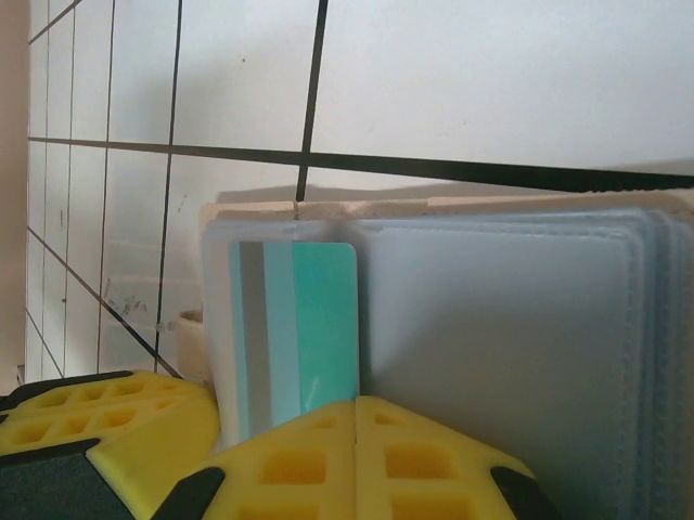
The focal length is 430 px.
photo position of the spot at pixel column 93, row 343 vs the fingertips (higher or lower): higher
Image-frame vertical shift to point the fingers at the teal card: up
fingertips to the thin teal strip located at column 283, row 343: 30 mm
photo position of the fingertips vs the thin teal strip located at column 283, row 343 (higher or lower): lower
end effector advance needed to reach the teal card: 25 mm
